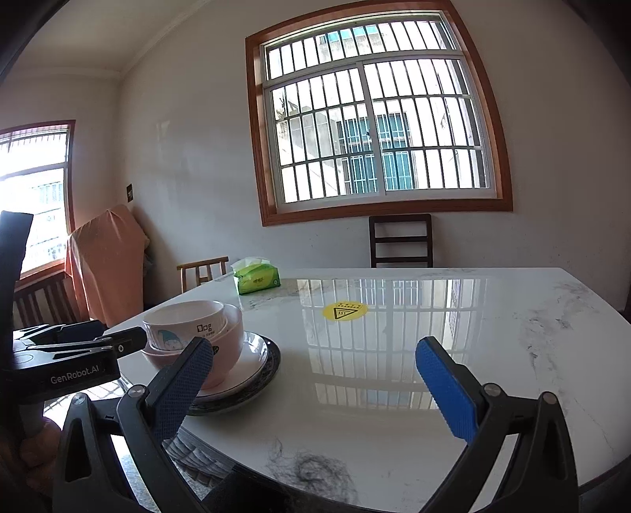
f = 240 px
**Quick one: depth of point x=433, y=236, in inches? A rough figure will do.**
47 in.

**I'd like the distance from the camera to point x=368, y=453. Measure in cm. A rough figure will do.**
18 cm.

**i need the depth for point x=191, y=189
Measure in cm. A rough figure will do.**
172 cm.

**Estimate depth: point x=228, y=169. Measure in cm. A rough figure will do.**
154 cm.

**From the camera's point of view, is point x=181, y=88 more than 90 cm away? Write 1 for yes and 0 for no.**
1

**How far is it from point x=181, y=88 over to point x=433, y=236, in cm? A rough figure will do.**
239 cm.

